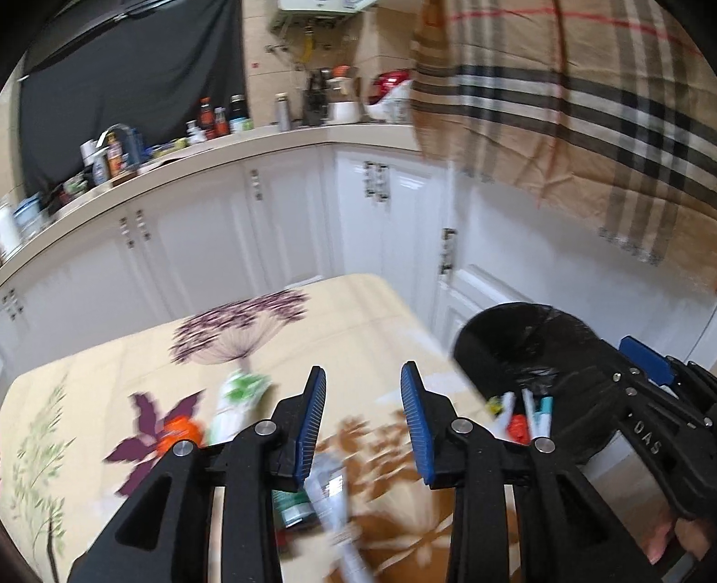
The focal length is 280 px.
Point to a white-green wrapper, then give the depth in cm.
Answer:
(235, 405), 18.4 cm

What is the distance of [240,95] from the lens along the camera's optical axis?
3.711 ft

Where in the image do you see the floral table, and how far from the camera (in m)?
[359,327], 0.279 m

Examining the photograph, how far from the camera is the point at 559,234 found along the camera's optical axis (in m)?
0.373

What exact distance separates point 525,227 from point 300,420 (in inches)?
19.68

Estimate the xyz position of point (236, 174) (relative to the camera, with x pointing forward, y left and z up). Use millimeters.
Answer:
(855, 422, 411)

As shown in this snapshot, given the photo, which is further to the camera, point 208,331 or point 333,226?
point 333,226

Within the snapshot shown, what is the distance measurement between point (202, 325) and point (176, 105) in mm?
1444

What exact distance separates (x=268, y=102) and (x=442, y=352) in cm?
152.0

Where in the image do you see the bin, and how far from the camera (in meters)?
[519, 331], 0.413 meters

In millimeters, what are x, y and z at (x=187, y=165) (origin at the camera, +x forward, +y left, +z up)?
(731, 560, 420)

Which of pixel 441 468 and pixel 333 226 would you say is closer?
pixel 441 468

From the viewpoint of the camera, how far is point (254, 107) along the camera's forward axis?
1177mm

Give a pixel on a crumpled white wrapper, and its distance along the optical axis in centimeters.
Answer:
(334, 506), 13.1 centimeters

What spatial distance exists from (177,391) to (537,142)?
530 mm

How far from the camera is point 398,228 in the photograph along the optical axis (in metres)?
0.803

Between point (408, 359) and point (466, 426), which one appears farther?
point (408, 359)

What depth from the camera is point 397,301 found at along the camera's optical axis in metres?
0.308

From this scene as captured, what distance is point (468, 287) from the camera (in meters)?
0.622

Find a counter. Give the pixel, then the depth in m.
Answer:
(175, 166), 0.710 m

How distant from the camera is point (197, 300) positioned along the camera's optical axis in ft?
3.279

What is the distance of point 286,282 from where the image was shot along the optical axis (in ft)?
3.910

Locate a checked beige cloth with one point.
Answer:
[588,115]
